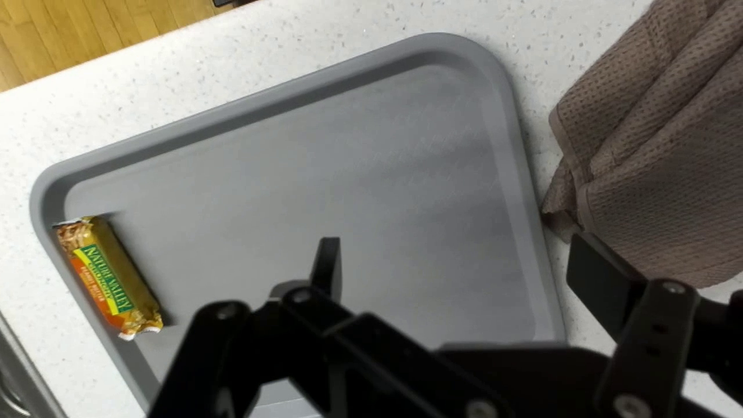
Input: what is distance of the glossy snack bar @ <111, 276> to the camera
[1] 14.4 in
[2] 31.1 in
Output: 1
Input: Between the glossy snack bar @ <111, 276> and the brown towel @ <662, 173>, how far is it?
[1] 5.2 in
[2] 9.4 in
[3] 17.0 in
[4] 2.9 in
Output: 3
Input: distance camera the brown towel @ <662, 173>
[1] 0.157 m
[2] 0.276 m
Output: 2
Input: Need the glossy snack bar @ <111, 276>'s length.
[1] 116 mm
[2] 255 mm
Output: 1
